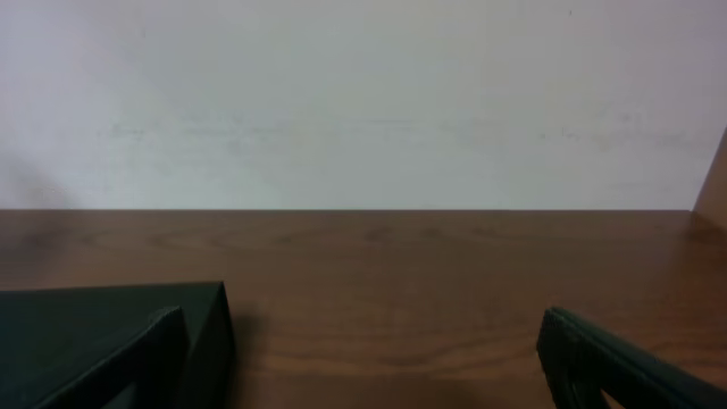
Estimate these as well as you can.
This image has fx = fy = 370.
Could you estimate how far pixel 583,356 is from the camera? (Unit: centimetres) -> 7.7
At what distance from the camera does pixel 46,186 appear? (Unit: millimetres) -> 647
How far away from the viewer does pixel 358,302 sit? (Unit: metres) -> 0.429
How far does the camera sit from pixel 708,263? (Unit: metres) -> 0.495
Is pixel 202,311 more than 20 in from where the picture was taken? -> no
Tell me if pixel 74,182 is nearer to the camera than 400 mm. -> no
